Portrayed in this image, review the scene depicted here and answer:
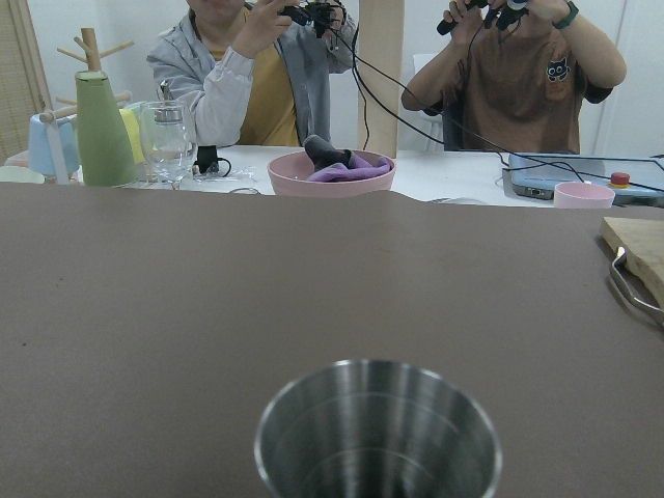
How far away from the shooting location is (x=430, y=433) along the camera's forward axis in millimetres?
112

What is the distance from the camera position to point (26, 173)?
80.0cm

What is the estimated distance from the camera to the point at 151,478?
222 mm

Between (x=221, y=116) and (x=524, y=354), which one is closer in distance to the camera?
(x=524, y=354)

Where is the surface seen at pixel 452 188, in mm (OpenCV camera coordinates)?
(231, -122, 927)

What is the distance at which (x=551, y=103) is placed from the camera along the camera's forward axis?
131.6cm

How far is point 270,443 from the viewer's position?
99 mm

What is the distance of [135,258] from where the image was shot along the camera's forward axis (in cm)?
43.1

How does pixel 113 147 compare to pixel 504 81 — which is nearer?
pixel 113 147

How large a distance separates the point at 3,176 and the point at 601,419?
2.943 ft

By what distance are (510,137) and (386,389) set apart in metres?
1.410

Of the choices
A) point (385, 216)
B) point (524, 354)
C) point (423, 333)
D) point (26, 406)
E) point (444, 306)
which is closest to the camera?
point (26, 406)

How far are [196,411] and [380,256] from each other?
0.220 meters

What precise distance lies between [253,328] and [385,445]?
0.222 m

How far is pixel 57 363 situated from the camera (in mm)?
297

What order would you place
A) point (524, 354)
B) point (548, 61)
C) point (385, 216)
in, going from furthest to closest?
point (548, 61), point (385, 216), point (524, 354)

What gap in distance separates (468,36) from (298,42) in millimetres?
474

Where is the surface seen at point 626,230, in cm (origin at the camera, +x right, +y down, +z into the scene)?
(26.4, -1.9, 43.3)

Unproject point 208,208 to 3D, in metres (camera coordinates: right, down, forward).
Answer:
(-0.140, -0.050, 0.544)

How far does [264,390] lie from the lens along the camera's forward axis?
0.903 feet

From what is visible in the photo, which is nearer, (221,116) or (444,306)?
(444,306)

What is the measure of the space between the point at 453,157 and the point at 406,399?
3.573 feet

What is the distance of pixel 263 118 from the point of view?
4.614ft
